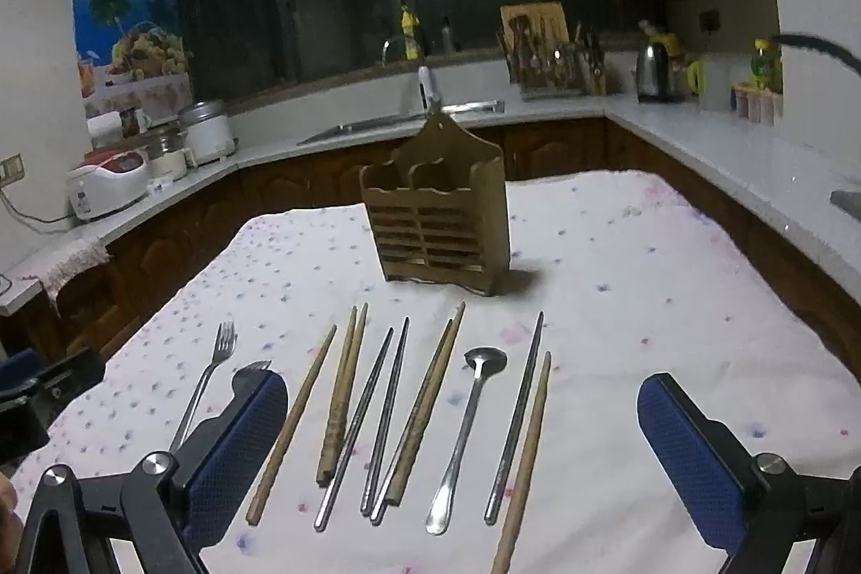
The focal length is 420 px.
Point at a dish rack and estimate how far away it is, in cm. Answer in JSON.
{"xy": [437, 204], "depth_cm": 40.7}
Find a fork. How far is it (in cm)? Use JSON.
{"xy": [224, 343], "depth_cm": 40.3}
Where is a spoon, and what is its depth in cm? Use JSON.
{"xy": [487, 361], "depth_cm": 32.6}
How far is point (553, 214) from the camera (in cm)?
58.0
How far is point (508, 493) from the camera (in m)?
0.217
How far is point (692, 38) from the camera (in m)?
1.422
